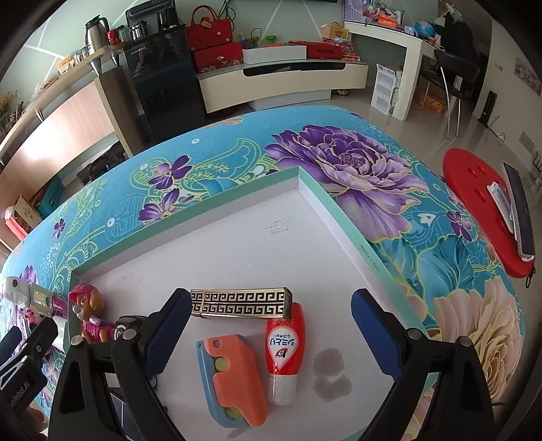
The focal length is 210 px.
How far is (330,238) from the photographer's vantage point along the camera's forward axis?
0.621 feet

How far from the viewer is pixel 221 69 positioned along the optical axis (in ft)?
3.119

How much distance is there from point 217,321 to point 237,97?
1280mm

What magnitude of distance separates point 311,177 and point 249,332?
14.9 centimetres

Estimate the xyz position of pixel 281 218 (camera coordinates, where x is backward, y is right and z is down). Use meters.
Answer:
(-0.205, 0.011, -0.014)

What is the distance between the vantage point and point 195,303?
0.147 metres

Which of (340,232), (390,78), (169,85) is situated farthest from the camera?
(390,78)

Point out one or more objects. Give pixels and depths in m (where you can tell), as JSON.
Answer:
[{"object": "red stool", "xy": [481, 210]}, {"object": "red tube", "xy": [284, 346], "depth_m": 0.123}, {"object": "pink helmet", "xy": [84, 289]}, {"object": "box floor", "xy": [257, 237], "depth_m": 0.195}, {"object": "gold patterned bar", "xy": [241, 303], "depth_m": 0.134}]

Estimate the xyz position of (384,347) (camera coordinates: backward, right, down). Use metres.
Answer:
(-0.068, 0.048, 0.048)

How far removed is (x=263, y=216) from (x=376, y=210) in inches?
4.78

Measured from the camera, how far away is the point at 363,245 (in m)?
0.155

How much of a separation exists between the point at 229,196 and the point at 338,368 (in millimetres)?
179

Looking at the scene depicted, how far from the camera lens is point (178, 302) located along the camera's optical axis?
0.299 feet

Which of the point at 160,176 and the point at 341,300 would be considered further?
the point at 160,176

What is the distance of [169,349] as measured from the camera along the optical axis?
0.247ft

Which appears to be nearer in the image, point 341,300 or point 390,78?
point 341,300

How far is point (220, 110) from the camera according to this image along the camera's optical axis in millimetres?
1155

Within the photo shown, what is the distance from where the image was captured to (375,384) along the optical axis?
0.115m
